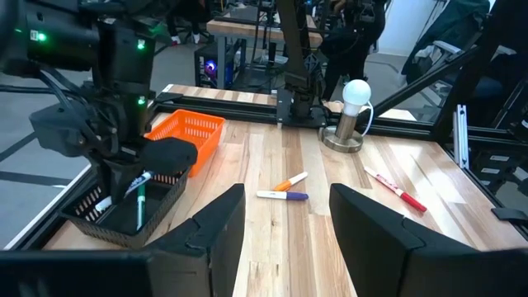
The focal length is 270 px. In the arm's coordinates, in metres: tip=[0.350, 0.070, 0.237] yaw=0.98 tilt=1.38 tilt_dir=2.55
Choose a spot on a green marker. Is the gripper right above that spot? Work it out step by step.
Green marker: at (140, 211)
Going straight down, the gripper lands: below the image
Error right in the image ≈ -0.191 m
Error up in the image ≈ 0.208 m
Image right, in the arm's axes = (cos(yaw), sin(yaw)) = (cos(0.98), sin(0.98)) = (0.557, 0.830)
Image up, in the arm's axes = (-sin(yaw), cos(yaw)) = (-0.830, 0.557)
Move = error right * image right + error up * image up = -0.191 * (0.557, 0.830) + 0.208 * (-0.830, 0.557) = (-0.279, -0.043) m
Goal = tip + move = (0.350, 0.070) + (-0.279, -0.043) = (0.071, 0.027) m
Length of the move = sqrt((-0.279)^2 + (-0.043)^2) = 0.282 m
Lined up (within 0.02 m)? 0.282 >= 0.02, so no
